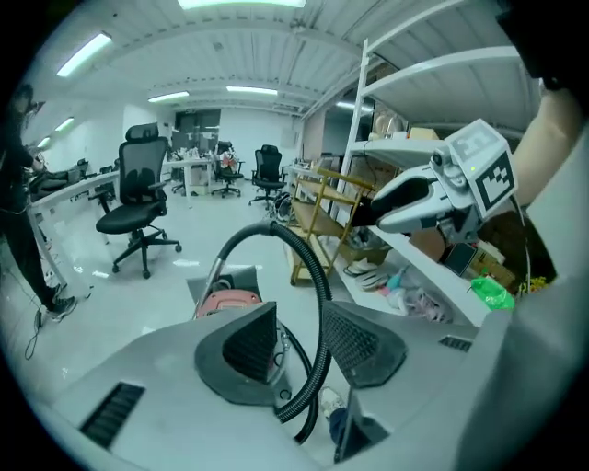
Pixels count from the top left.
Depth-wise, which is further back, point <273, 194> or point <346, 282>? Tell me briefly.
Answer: It would be point <273, 194>.
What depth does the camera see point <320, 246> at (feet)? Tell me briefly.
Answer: Roughly 4.2 ft from the viewpoint.
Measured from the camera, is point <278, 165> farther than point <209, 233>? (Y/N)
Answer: Y
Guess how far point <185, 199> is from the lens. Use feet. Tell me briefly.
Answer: Roughly 7.9 ft from the viewpoint.
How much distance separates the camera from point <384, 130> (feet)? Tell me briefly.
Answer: Roughly 2.1 ft.
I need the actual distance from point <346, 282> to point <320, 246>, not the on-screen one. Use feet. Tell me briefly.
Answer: Looks like 1.5 ft.
